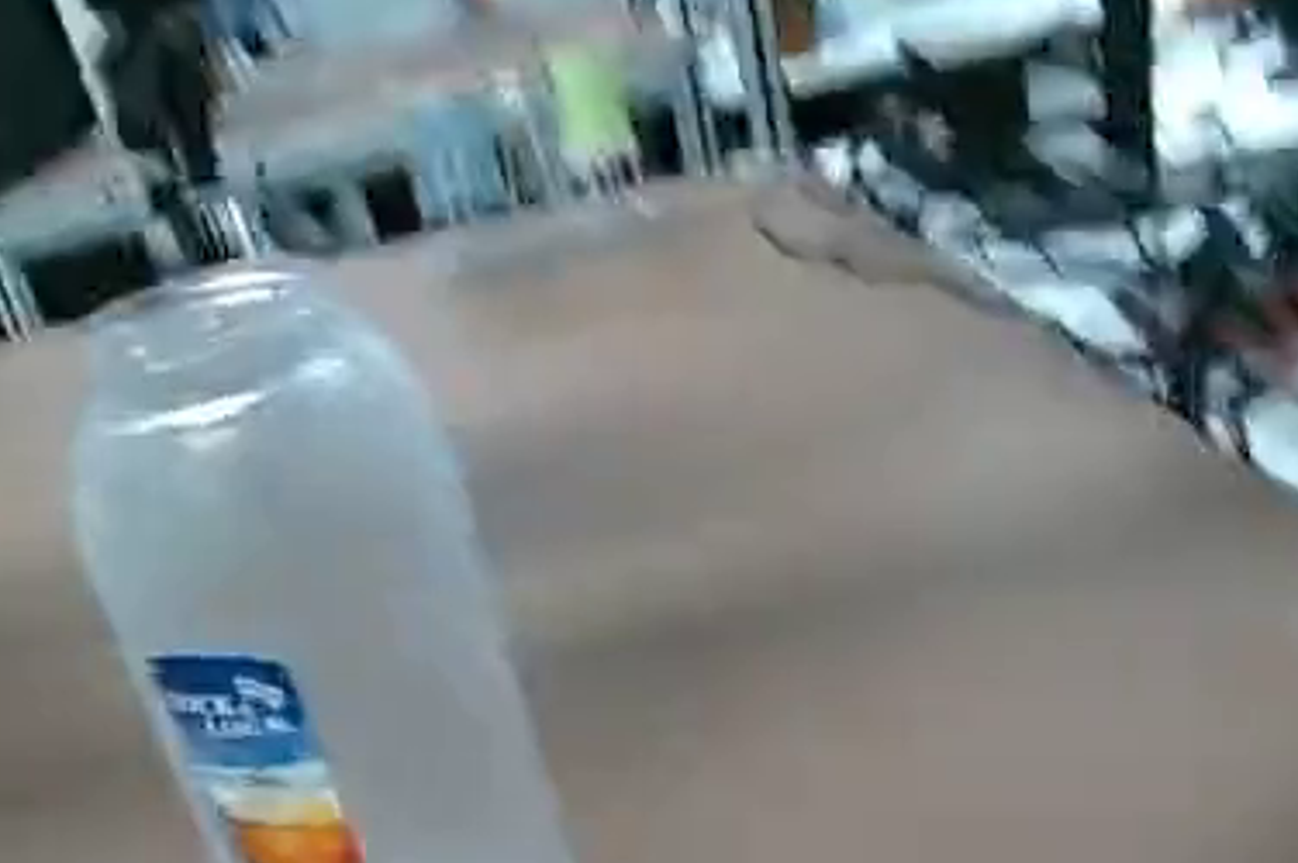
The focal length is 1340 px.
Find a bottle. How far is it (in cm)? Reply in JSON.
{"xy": [267, 485], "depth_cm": 27.7}
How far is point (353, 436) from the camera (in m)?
0.284
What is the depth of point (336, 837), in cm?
30.6
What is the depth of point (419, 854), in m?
0.315
